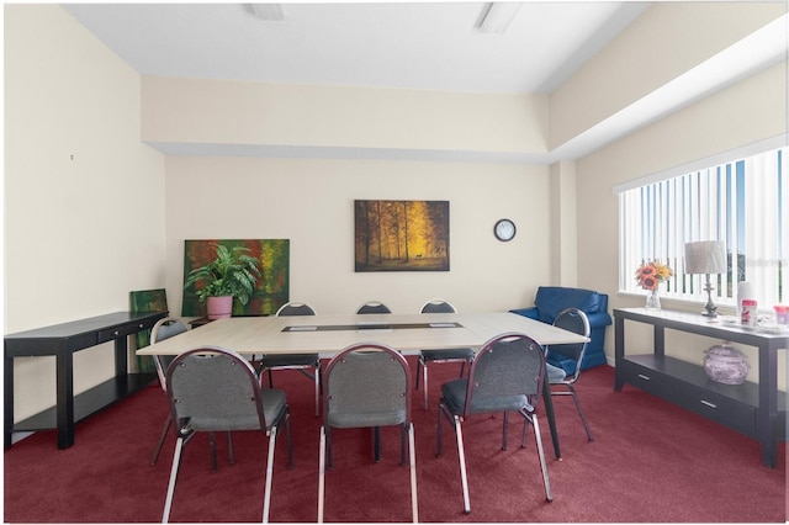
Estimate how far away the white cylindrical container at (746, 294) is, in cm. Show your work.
Opposite edges: (742, 281), (741, 314)
True span ≈ 26.3 cm
Apparent span = √((742 - 741)² + (314 - 281)²) = 33 px
Focal length ≈ 350 px
Distance = focal length × true span / apparent span = 350 × 26.3 / 33 = 278.9 cm
